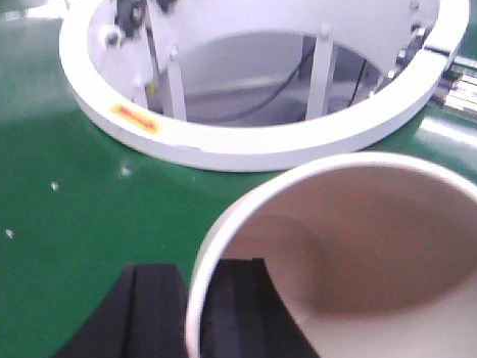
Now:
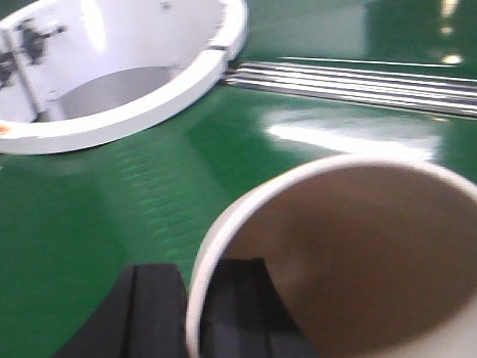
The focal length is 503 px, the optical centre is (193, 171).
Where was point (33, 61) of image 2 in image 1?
[163, 10]
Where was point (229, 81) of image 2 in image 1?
[443, 100]
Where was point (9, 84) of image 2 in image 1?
[136, 38]
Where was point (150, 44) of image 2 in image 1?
[301, 5]
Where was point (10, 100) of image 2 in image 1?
[134, 58]
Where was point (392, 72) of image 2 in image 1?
out of view
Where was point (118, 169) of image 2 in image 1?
hidden
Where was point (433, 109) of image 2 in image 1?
out of view
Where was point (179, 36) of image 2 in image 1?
[343, 2]
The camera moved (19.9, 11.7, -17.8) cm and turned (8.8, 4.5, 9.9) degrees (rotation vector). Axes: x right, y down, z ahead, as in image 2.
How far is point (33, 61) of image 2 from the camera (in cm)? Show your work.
Same point in image 1: (163, 10)
Lens distortion: small
Without the rotation = (163, 10) rotated by (-8.8, -4.5, -9.9) degrees = (105, 101)
Shift in x = 105 - 33 = 72 px
Pixels from centre = 105 - 193 = -88 px
Depth = (focal length · move right - pixels from centre · move ahead) / shift = (503 · 19.9 - (-88) · (-17.8)) / 72 = (10009.7 - 1566.4) / 72 = 8443.3 / 72 = 117.3 cm
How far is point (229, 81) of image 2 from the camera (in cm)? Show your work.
Same point in image 1: (443, 100)
Lens distortion: small
Without the rotation = (443, 100) rotated by (-8.8, -4.5, -9.9) degrees = (384, 142)
Shift in x = 384 - 229 = 155 px
Pixels from centre = 384 - 193 = 191 px
Depth = (focal length · move right - pixels from centre · move ahead) / shift = (503 · 19.9 - 191 · (-17.8)) / 155 = (10009.7 - (-3399.8)) / 155 = 13409.5 / 155 = 86.5 cm
